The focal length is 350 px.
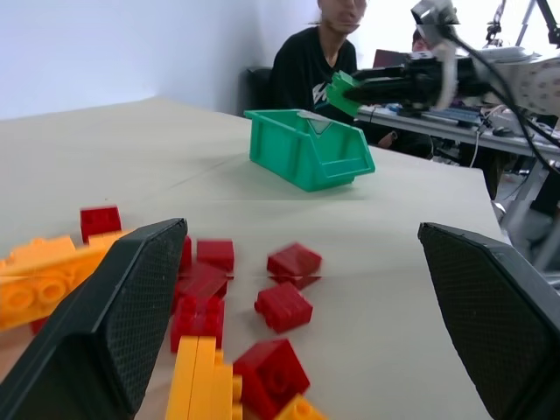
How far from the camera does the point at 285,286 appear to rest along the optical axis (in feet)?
0.815

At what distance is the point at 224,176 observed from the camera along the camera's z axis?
0.471 metres

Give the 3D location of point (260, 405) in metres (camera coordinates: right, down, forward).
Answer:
(-0.010, 0.094, 0.166)

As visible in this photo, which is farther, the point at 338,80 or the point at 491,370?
the point at 338,80

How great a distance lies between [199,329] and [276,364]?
5.3 cm

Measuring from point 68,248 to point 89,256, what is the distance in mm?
17

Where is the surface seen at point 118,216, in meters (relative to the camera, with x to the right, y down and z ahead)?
(-0.141, 0.004, 0.299)

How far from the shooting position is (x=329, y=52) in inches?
44.09

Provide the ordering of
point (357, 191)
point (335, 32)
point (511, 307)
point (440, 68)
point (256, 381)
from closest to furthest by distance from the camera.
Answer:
point (511, 307) < point (256, 381) < point (440, 68) < point (357, 191) < point (335, 32)

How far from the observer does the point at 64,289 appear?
0.627ft

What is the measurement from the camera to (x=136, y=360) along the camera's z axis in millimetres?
68

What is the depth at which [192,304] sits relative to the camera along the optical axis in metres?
0.211

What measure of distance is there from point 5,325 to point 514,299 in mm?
221

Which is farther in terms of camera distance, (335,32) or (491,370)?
(335,32)

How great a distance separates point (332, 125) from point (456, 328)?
0.453m

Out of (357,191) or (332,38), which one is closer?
(357,191)

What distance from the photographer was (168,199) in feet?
1.256

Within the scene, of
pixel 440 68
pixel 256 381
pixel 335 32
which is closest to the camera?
pixel 256 381

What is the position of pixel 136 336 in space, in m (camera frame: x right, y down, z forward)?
(-0.028, 0.025, 0.068)

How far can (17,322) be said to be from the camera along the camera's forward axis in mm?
177

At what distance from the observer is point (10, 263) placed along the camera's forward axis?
0.193m

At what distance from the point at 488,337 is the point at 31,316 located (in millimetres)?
208

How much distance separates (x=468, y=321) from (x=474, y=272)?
0.038ft
